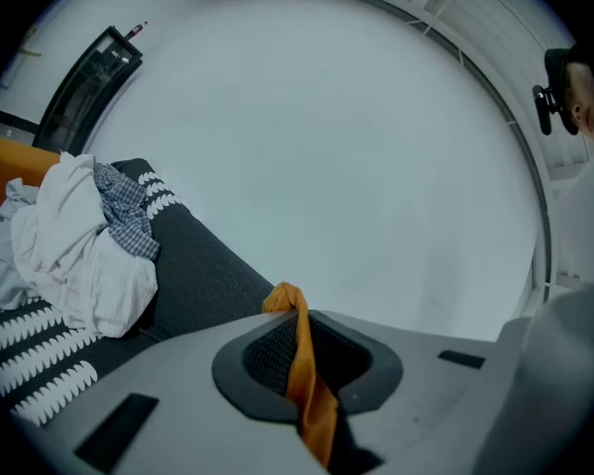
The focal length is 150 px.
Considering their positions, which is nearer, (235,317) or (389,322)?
(235,317)

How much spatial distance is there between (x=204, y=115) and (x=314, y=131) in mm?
392

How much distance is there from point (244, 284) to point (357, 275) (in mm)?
304

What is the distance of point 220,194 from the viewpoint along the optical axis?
0.395 meters

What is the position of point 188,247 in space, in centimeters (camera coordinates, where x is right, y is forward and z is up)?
(-26.3, 31.9, -2.5)

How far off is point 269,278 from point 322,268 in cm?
14.6

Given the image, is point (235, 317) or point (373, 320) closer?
point (235, 317)

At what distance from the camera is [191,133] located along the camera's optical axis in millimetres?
391

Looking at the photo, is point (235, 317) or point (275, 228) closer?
point (235, 317)

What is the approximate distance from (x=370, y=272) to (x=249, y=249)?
0.348 meters

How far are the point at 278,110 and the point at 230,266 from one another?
48.6 cm

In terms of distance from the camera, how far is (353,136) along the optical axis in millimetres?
389

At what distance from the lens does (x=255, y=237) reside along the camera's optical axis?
39.6 centimetres

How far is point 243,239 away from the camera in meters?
0.396

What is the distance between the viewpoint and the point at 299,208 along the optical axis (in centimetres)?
39.5

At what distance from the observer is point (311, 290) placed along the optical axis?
1.305 feet

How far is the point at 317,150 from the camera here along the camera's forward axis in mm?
391

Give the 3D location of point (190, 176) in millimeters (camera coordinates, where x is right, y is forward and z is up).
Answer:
(-333, 394, 190)

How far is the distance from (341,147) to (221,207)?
1.268ft

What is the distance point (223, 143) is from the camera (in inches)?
15.43

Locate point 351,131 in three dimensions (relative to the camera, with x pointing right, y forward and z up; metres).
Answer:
(0.168, 0.389, 0.331)
